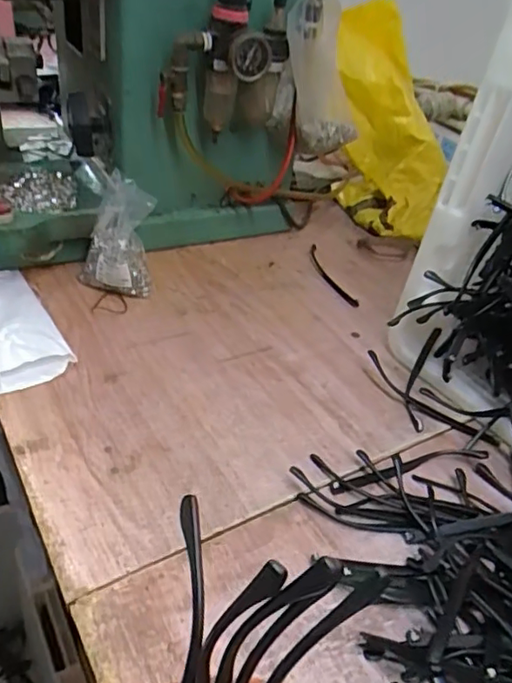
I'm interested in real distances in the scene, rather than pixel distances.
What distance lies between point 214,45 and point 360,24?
0.316 m

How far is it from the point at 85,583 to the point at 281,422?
20.5 cm

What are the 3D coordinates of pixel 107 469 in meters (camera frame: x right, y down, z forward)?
(-0.111, 0.096, 0.449)

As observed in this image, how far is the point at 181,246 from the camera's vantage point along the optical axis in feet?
2.357

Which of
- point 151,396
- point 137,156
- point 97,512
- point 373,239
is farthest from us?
point 373,239

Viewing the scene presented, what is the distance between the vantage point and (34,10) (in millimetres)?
1411

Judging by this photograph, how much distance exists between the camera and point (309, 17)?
1.927ft

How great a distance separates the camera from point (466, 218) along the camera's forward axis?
50.6 centimetres

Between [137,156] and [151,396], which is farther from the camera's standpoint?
[137,156]

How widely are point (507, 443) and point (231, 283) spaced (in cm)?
33.5

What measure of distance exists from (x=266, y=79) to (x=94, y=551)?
18.26 inches

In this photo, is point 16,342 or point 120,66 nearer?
point 16,342

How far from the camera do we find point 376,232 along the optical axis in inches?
31.65

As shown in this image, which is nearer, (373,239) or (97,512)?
(97,512)

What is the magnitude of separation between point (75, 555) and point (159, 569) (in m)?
0.056

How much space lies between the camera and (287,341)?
23.68 inches

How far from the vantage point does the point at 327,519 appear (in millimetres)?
436

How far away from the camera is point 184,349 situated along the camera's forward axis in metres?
0.574

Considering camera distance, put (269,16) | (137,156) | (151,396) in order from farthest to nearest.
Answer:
1. (137,156)
2. (269,16)
3. (151,396)

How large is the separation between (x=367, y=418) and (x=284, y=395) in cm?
7.7

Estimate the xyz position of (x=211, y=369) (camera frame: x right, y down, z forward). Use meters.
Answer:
(-0.042, 0.026, 0.557)

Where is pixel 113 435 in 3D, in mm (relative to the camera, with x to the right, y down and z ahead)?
(-113, 74, 474)

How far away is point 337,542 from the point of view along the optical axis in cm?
42.0
